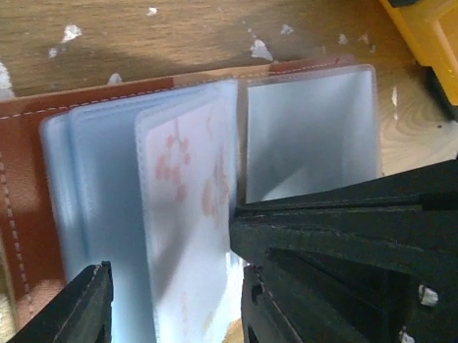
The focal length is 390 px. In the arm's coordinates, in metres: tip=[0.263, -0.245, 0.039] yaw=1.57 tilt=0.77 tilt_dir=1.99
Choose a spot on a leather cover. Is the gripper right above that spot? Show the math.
Leather cover: at (8, 125)
Going straight down, the gripper lands at: (162, 280)
Offset right in the image ≈ -0.028 m
Offset up in the image ≈ 0.041 m
Image right, in the arm's axes = (cos(yaw), sin(yaw)) = (cos(1.57), sin(1.57)) = (0.001, 1.000)
Image up, in the arm's axes = (-sin(yaw), cos(yaw)) = (-1.000, 0.001)
Move = offset right × image right + offset up × image up = -0.028 × (0.001, 1.000) + 0.041 × (-1.000, 0.001) = (-0.041, -0.028) m
Goal = tip + move = (0.263, -0.245) + (-0.041, -0.028) = (0.222, -0.273) m
Length of the move = √((-0.041)² + (-0.028)²) = 0.050 m
Lined up (within 0.02 m)? 0.050 ≥ 0.02, so no
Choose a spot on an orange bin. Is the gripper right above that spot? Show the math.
Orange bin: at (442, 28)
Going straight down, the gripper lands at: (162, 280)
Offset right in the image ≈ 0.161 m
Offset up in the image ≈ 0.075 m
Image right, in the arm's axes = (cos(yaw), sin(yaw)) = (cos(1.57), sin(1.57)) = (0.001, 1.000)
Image up, in the arm's axes = (-sin(yaw), cos(yaw)) = (-1.000, 0.001)
Move = offset right × image right + offset up × image up = 0.161 × (0.001, 1.000) + 0.075 × (-1.000, 0.001) = (-0.075, 0.161) m
Goal = tip + move = (0.263, -0.245) + (-0.075, 0.161) = (0.188, -0.084) m
Length of the move = √((-0.075)² + 0.161²) = 0.178 m
Lined up (within 0.02 m)? 0.178 ≥ 0.02, so no
